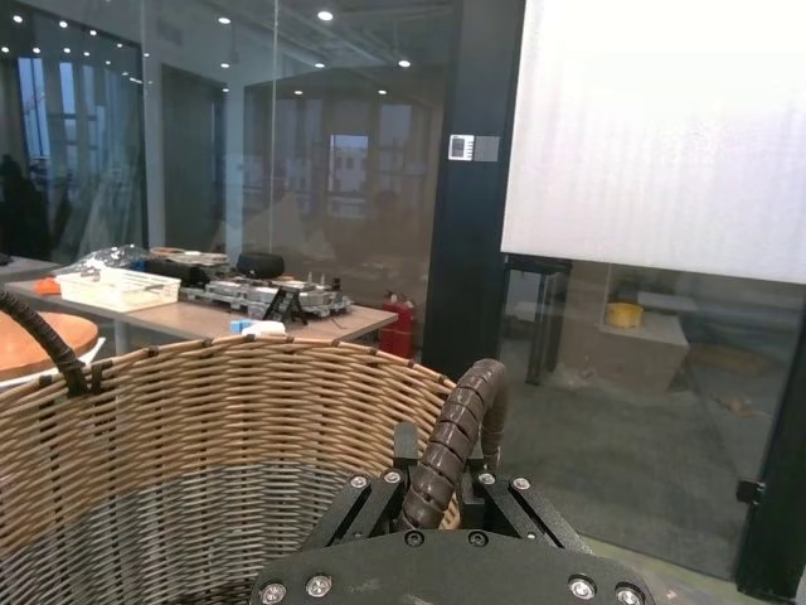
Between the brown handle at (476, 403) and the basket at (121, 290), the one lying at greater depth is the basket.
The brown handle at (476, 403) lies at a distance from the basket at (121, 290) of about 181.0 centimeters.
